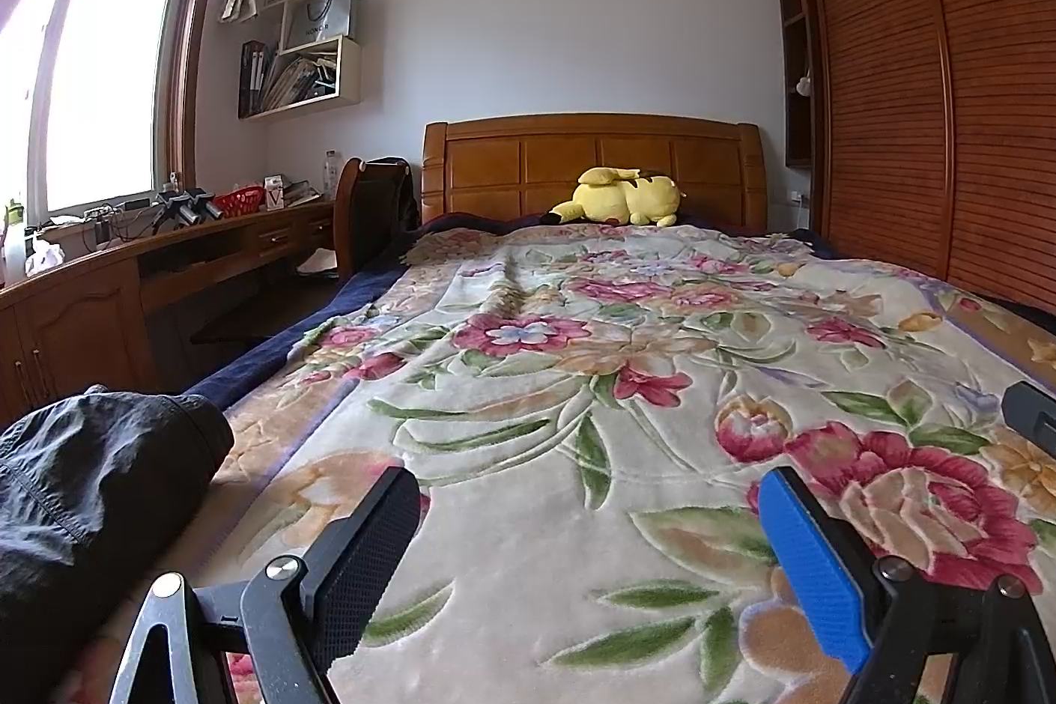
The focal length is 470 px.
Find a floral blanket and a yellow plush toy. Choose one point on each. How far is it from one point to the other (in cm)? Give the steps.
Floral blanket: at (589, 636), depth ≈ 23.4 cm
Yellow plush toy: at (609, 194), depth ≈ 161.7 cm
Difference across the image ≈ 74.3 cm
Depth difference = 161.7 - 23.4 = 138.3 cm
Distance = sqrt(difference across the image^2 + depth difference^2) = sqrt(74.3^2 + 138.3^2) = 157.0 cm
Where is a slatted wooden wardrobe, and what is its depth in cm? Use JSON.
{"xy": [934, 59], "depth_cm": 82.0}
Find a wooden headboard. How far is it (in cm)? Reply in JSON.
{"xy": [514, 167], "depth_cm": 178.0}
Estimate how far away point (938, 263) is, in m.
1.009
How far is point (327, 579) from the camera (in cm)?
6.6
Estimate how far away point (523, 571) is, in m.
0.281
